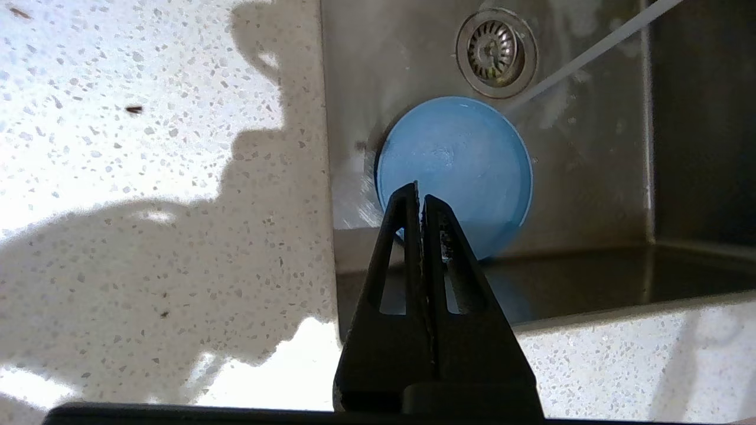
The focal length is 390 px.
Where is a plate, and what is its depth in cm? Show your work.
Position in the image: (454, 171)
Edge pixels: (388, 133), (530, 206)
Size in pixels = sqrt((530 - 388)**2 + (206 - 133)**2) = 160 px
Real size ~ 19.9 cm
Depth = focal length * real size / size in pixels = 390 * 19.9 / 160 = 48.5 cm
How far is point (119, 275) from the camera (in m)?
0.206
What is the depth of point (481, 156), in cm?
47.5
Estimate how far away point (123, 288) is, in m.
0.207
